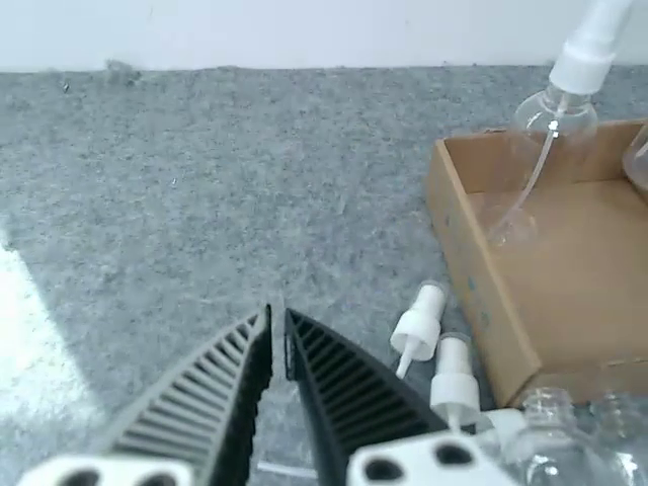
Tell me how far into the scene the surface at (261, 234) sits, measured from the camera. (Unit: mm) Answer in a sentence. The surface at (261, 234) lies at roughly 296 millimetres from the camera.
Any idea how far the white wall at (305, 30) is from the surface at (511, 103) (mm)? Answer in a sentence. Measured point to point, the white wall at (305, 30) and the surface at (511, 103) are 187 millimetres apart.
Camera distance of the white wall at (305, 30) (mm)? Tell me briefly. The depth of the white wall at (305, 30) is 399 millimetres.
